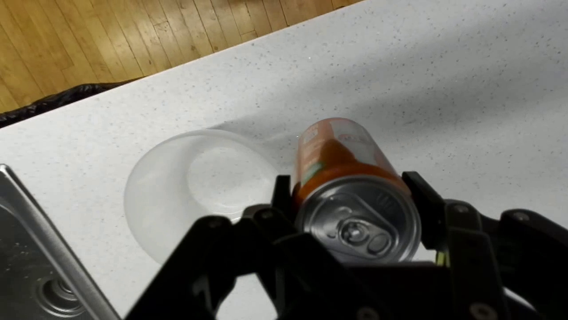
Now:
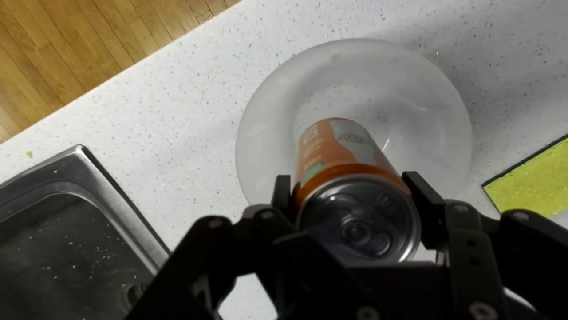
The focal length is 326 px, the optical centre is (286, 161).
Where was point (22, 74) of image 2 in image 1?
out of view
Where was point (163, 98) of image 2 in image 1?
[80, 138]
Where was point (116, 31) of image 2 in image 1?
[71, 24]
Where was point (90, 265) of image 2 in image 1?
[8, 258]
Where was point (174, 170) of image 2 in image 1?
[86, 194]
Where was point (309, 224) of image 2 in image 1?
moved
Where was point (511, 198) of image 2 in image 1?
hidden
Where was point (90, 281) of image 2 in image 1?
[7, 273]
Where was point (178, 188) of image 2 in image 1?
[88, 209]
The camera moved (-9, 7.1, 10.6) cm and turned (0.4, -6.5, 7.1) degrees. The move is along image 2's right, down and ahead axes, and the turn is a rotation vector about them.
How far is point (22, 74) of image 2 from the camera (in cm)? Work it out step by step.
In image 1: out of view, so can't triangulate
Depth by eye ≈ 127.2 cm
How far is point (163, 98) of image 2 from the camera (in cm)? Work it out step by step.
In image 1: (80, 138)
Lens distortion: small
Without the rotation = (80, 138) rotated by (-0.4, 6.5, -7.1) degrees = (127, 163)
Shift in y = 163 - 98 = 65 px
Pixels from centre = 163 - 161 = 2 px
Depth = (focal length × move down - pixels from centre × move ahead) / shift = (326 × 7.1 - 2 × 10.6) / 65 = (2314.6 - 21.2) / 65 = 2293.4 / 65 = 35.3 cm
